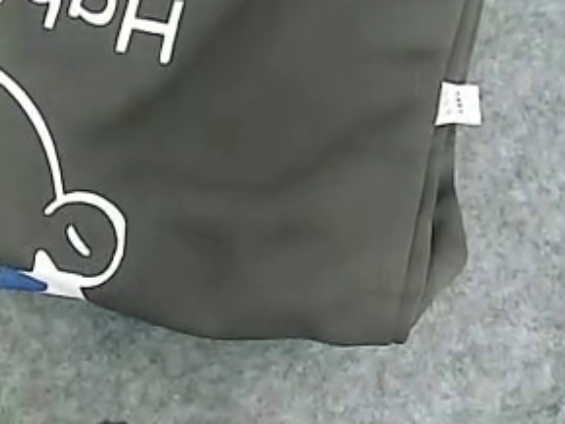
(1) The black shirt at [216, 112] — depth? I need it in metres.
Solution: The camera sees the black shirt at [216, 112] at a depth of 0.261 m.
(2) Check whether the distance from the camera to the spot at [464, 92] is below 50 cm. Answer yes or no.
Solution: Yes
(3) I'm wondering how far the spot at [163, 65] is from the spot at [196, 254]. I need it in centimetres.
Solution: The real-world distance between the spot at [196, 254] and the spot at [163, 65] is approximately 5.6 cm.
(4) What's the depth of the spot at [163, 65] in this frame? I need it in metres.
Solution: Relative to the camera, the spot at [163, 65] sits at a depth of 0.261 m.
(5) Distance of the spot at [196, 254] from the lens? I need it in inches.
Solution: The z-distance from the camera to the spot at [196, 254] is 10.1 in.
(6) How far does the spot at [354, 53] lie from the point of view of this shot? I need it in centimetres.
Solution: The estimated depth of the spot at [354, 53] from the camera is 26.8 cm.
